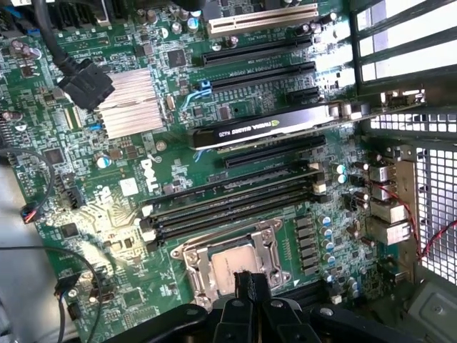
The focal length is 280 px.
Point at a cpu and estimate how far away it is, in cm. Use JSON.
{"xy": [230, 266], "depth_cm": 25.0}
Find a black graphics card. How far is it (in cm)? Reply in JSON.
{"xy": [272, 128], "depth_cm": 16.7}
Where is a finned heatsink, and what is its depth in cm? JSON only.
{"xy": [131, 100], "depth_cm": 20.5}
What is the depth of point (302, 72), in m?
0.228
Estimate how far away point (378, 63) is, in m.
0.254
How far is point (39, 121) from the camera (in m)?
0.203
